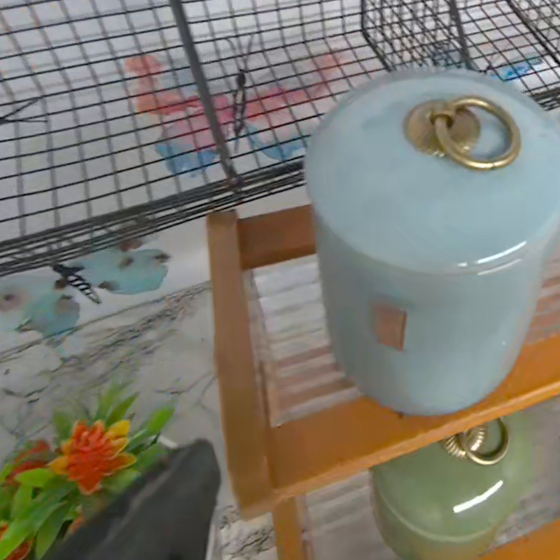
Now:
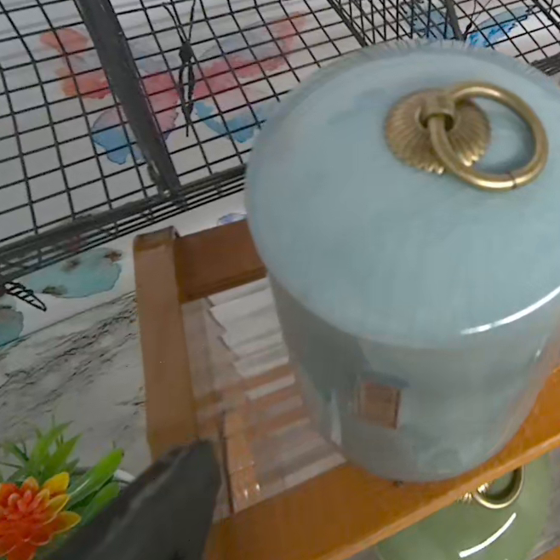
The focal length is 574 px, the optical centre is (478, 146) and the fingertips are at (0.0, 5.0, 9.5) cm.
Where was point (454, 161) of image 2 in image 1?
[452, 148]
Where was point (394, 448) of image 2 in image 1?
[400, 373]
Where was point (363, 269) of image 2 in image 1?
[383, 217]
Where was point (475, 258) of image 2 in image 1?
[464, 215]
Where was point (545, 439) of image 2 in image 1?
[525, 393]
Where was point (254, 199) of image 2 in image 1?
[308, 174]
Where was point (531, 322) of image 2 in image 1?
[505, 268]
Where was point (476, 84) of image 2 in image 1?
[471, 97]
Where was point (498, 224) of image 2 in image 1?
[481, 192]
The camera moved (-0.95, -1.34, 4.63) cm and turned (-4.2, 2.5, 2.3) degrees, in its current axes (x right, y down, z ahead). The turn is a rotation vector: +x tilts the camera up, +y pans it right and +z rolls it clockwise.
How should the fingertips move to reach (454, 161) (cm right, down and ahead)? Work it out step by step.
In image 1: (452, 148)
Lens distortion: small
Without the rotation = (452, 148) rotated by (4.2, -2.5, -2.3) degrees = (426, 107)
Disparity in y = 107 - 161 = -54 px
Pixels from centre = 107 - 146 = -39 px
Depth = (focal length · move down - pixels from centre · move ahead) / disparity = (574 · (-1.34) - (-39) · 4.63) / (-54) = (-769.16 - (-180.57)) / (-54) = -588.59 / (-54) = 10.9 cm
Right of the camera = (x - centre x) · depth / focal length = (454 - 478) · 10.9 / 574 = -0.5 cm
Down from the camera = (y - centre y) · depth / focal length = (161 - 146) · 10.9 / 574 = 0.3 cm
Offset = (right, down, depth) - fingertips = (-0.5, 0.3, 10.9) - (0.0, 5.0, 9.5) = (-0.5, -4.7, 1.4) cm
Would the fingertips close on that exact spot? no
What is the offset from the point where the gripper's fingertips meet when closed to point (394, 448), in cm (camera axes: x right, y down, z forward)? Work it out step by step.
In image 1: (400, 373)
Lens distortion: small
Without the rotation = (400, 373) rotated by (4.2, -2.5, -2.3) degrees = (385, 330)
Disparity in y = 330 - 448 = -118 px
Pixels from centre = 330 - 146 = 184 px
Depth = (focal length · move down - pixels from centre · move ahead) / disparity = (574 · (-1.34) - 184 · 4.63) / (-118) = (-769.16 - 851.92) / (-118) = -1621.08 / (-118) = 13.7 cm
Right of the camera ≈ -2.0 cm
Down from the camera ≈ 6.8 cm
Offset = (right, down, depth) - fingertips = (-2.0, 6.8, 13.7) - (0.0, 5.0, 9.5) = (-2.0, 1.8, 4.2) cm
Would the fingertips close on that exact spot? no
